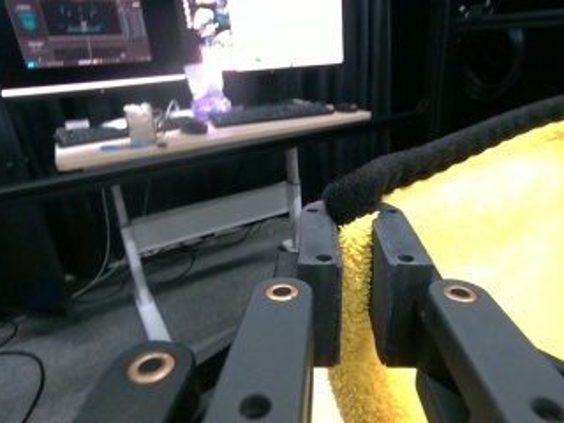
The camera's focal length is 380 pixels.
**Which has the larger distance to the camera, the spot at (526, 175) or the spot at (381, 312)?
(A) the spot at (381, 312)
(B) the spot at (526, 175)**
B

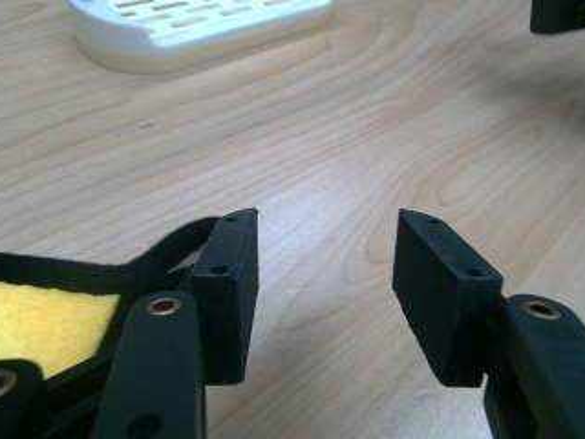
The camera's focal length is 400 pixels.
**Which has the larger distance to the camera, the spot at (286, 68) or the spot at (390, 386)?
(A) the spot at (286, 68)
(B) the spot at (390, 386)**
A

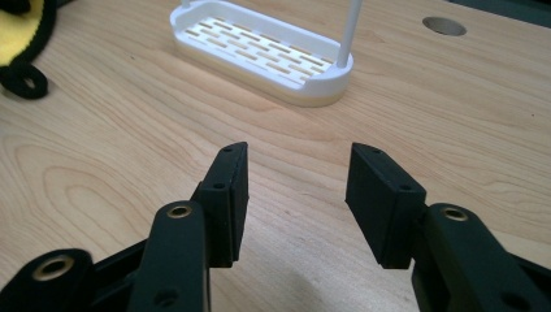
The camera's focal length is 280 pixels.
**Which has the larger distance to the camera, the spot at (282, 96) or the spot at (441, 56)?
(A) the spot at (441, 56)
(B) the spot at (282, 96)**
A

